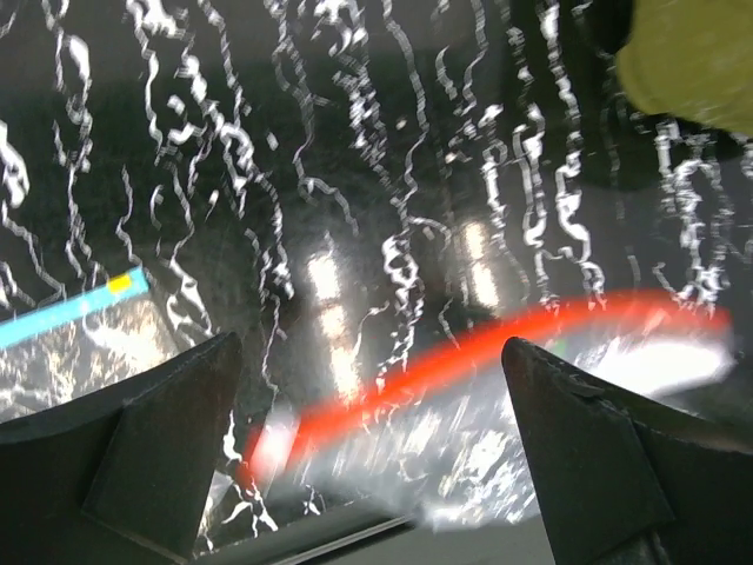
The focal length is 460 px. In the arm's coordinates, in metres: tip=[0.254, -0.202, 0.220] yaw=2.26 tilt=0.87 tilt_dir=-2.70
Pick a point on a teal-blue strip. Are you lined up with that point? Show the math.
Teal-blue strip: at (17, 330)
Spot straight below the gripper: (295, 303)
Error right in the picture ≈ -0.182 m
Error up in the picture ≈ -0.017 m
Picture right, in the arm's axes = (cos(yaw), sin(yaw)) = (cos(2.26), sin(2.26)) = (-0.636, 0.772)
Picture up, in the arm's axes = (-sin(yaw), cos(yaw)) = (-0.772, -0.636)
Move = error right × picture right + error up × picture up = -0.182 × (-0.636, 0.772) + (-0.017) × (-0.772, -0.636) = (0.129, -0.130) m
Goal = tip + move = (0.254, -0.202) + (0.129, -0.130) = (0.383, -0.332) m
Distance to move = √(0.129² + (-0.130)²) = 0.183 m
Lined up (within 0.02 m)? 0.183 ≥ 0.02, so no
